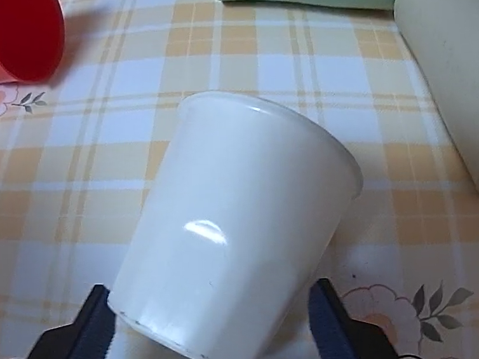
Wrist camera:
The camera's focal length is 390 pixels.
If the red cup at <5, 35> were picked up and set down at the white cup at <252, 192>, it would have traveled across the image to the right.
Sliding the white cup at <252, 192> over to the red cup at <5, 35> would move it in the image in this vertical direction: up.
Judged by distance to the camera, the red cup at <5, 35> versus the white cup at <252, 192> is farther.
